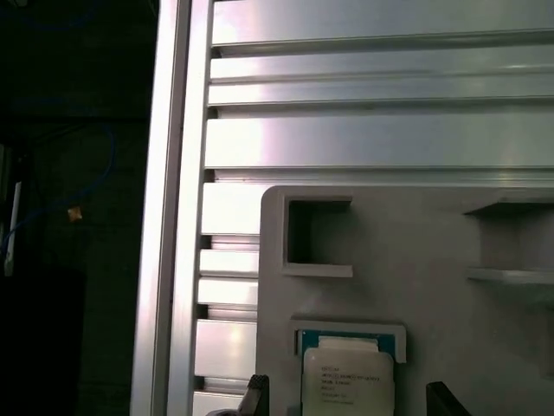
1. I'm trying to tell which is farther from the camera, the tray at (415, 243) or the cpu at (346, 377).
tray
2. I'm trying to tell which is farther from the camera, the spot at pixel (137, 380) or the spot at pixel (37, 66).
spot at pixel (37, 66)
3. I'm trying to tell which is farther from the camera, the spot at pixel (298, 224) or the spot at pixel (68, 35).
spot at pixel (68, 35)
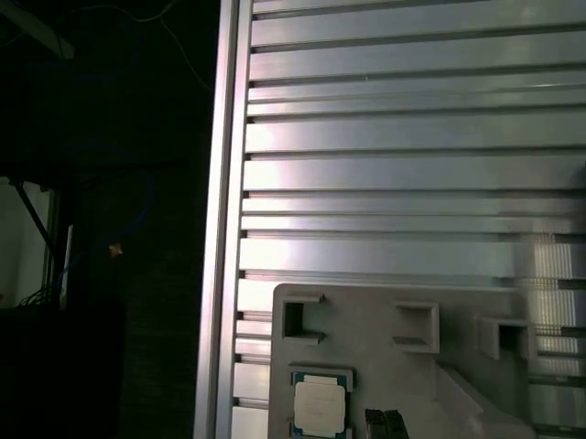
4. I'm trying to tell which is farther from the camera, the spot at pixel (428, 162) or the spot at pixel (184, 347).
spot at pixel (184, 347)
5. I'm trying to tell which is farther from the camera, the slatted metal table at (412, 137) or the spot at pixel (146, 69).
spot at pixel (146, 69)
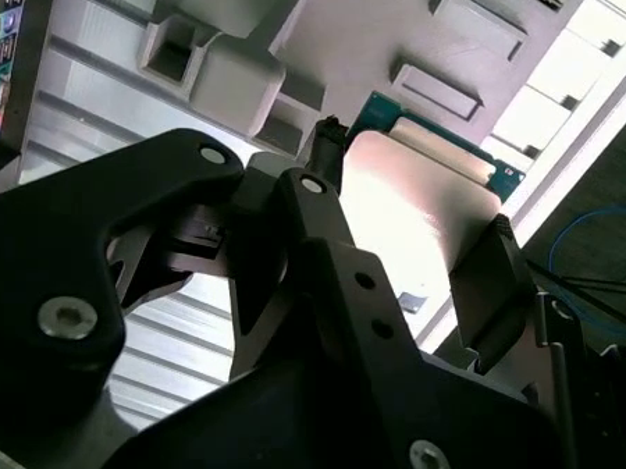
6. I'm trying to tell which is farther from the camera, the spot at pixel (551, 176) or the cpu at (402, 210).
spot at pixel (551, 176)
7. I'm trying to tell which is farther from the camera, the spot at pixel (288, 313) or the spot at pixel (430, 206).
spot at pixel (430, 206)
